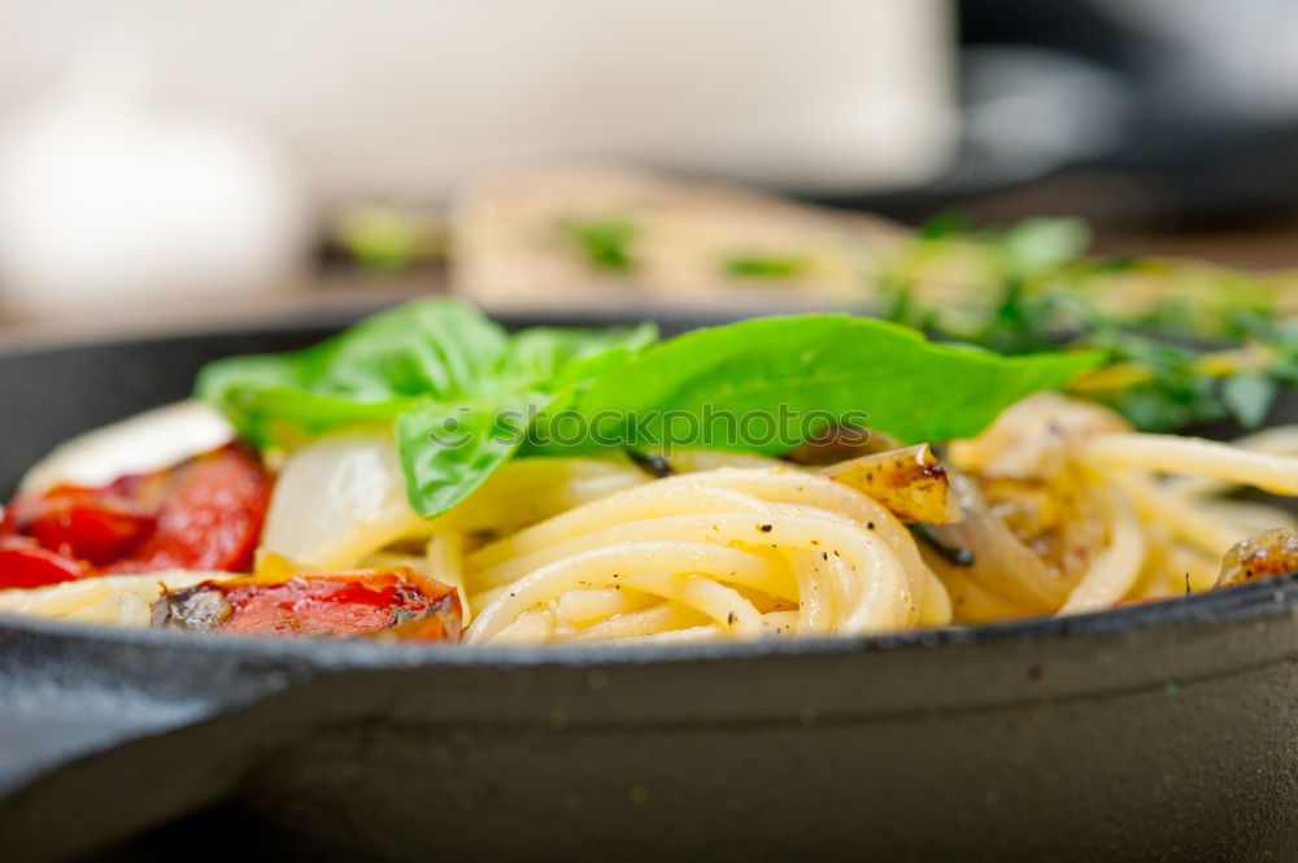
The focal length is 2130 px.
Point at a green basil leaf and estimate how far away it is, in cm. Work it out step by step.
Pixel: (805, 386)
Edges: (540, 428), (1101, 358)
Apparent size = sqrt((1101 - 540)**2 + (428 - 358)**2) = 565 px
Real size ~ 5.8 cm
Distance = focal length * real size / apparent size = 2130 * 5.8 / 565 = 21.9 cm
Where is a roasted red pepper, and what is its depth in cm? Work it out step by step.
Pixel: (319, 606)
Edges: (153, 606), (457, 606)
Apparent size = 457 - 153 = 304 px
Real size ~ 2.9 cm
Distance = focal length * real size / apparent size = 2130 * 2.9 / 304 = 20.3 cm
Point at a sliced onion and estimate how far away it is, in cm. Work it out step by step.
Pixel: (131, 448)
Edges: (22, 479), (222, 419)
Apparent size = sqrt((222 - 22)**2 + (479 - 419)**2) = 209 px
Real size ~ 2.8 cm
Distance = focal length * real size / apparent size = 2130 * 2.8 / 209 = 28.5 cm
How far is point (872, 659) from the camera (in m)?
0.170
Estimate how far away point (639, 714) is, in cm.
17.2
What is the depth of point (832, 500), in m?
0.212
